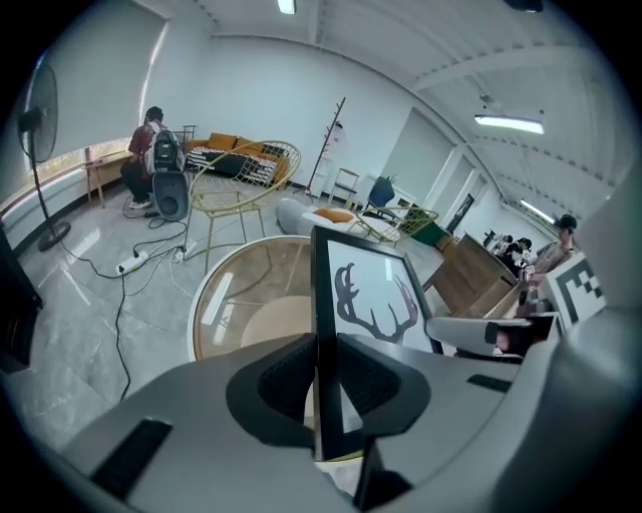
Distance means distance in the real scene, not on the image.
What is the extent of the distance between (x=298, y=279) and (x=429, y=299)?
148.0 centimetres

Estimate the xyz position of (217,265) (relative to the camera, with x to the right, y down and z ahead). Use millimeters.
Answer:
(-258, 19, 322)

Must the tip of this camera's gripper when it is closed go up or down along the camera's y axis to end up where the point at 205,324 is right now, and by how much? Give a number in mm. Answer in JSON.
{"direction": "down", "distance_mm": 82}

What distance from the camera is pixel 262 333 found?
0.485 metres

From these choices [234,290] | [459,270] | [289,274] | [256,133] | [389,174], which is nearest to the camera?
[234,290]

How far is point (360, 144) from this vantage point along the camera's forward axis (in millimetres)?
2453

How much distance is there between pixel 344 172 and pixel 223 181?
2.085 metres

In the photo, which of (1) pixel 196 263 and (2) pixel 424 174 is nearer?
(1) pixel 196 263

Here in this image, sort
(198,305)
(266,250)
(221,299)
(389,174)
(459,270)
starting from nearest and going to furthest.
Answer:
(198,305), (221,299), (266,250), (459,270), (389,174)

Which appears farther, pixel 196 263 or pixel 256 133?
pixel 256 133

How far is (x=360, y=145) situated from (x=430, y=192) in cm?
216.2

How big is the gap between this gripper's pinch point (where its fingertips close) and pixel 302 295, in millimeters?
567

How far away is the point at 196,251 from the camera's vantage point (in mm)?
844

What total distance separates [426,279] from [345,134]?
2770mm

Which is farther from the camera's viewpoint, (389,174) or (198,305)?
(389,174)

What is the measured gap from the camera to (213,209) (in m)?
0.483

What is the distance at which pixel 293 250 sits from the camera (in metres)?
0.550

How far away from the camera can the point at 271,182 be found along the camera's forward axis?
2.328 metres

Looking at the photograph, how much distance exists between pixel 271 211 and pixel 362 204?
2194 mm

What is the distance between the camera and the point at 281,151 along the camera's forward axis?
2.449m

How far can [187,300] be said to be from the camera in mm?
616

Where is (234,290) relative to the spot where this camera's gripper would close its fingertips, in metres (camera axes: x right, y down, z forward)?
(-0.259, 0.039, 0.274)

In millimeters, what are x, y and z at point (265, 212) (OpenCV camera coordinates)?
(-647, -489, 1576)

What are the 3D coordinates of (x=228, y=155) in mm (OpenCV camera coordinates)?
(-1537, -1631, 1930)

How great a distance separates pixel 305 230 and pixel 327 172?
76.93 inches

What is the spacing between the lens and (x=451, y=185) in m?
2.939

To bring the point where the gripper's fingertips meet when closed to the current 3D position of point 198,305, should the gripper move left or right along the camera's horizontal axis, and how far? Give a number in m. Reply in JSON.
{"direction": "left", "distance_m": 0.253}
